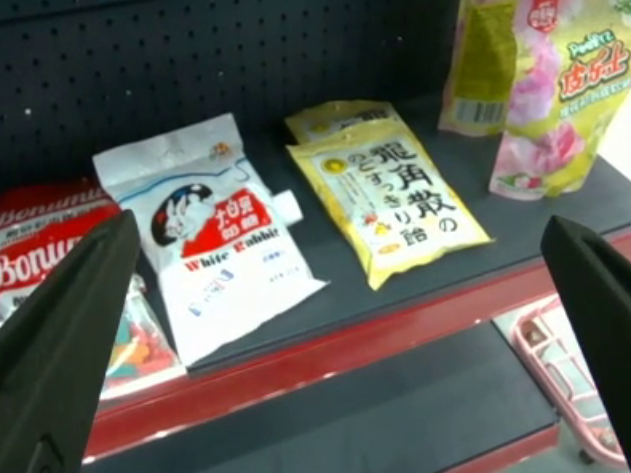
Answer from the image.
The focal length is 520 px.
<question>Estimate how far from the lens the spot at x=505, y=288 is. Roughly is fine.</question>
<answer>approx. 50cm</answer>
<question>What's the z-distance of the packets seen at x=218, y=230 from the camera? Roughly is fine.</question>
<answer>approx. 45cm</answer>
<question>Say how far the spot at x=393, y=438 is from the packets seen at x=218, y=230. Roughly is fine.</question>
<answer>approx. 48cm</answer>
